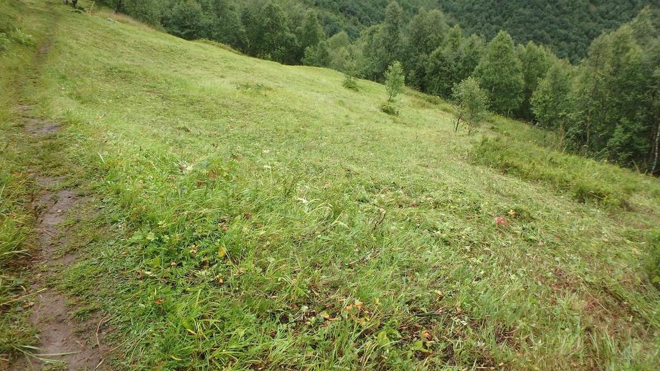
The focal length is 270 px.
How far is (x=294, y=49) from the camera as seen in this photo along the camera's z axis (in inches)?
2781

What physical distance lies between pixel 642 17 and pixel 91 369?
179ft

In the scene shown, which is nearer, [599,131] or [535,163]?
[535,163]

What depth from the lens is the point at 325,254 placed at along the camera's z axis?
4.01m

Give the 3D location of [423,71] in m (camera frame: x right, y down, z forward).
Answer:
(20.70, -25.26, 59.84)

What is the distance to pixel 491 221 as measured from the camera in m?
6.46

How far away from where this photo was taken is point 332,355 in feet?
8.74

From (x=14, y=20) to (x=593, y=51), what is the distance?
174 feet

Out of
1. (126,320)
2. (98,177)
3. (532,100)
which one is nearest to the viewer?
(126,320)

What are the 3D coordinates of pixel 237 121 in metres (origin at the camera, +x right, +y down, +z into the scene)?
(-4.38, -3.04, 12.83)

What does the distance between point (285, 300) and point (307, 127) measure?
1203 cm

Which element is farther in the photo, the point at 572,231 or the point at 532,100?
the point at 532,100

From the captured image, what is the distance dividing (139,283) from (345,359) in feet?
7.84

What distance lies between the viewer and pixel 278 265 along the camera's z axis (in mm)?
3604

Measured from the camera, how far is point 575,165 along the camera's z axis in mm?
12844

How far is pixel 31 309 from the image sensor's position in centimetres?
263

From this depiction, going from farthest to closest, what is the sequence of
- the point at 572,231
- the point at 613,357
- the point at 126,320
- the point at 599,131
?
1. the point at 599,131
2. the point at 572,231
3. the point at 613,357
4. the point at 126,320

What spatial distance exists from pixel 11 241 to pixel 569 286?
320 inches

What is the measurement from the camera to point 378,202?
650cm

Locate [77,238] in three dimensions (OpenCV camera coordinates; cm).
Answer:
(-323, 68, 346)

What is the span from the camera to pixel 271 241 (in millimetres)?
3916

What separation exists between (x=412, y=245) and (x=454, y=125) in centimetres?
2647

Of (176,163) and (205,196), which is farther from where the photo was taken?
(176,163)
